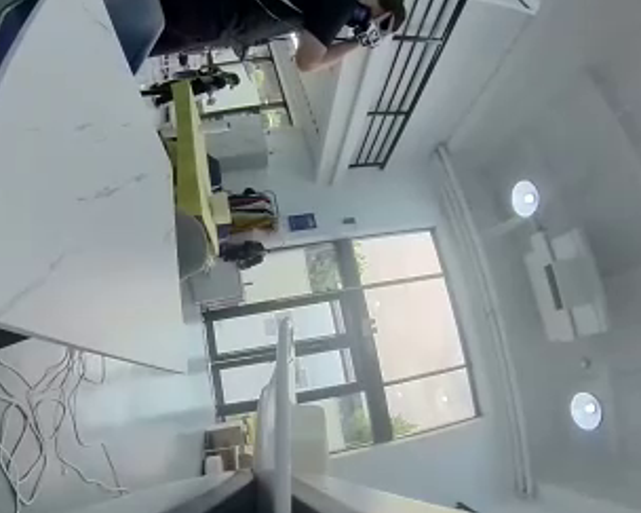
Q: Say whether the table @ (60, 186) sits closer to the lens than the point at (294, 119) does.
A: Yes
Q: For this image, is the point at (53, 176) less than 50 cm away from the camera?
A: Yes
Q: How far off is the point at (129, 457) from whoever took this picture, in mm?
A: The camera is 1435 mm from the point at (129, 457).
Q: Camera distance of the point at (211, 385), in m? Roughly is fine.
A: 4.37 m from the camera.
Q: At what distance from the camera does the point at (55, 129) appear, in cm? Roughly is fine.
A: Looks like 32 cm.
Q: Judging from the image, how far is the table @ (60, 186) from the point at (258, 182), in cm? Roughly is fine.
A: I'd say 529 cm.
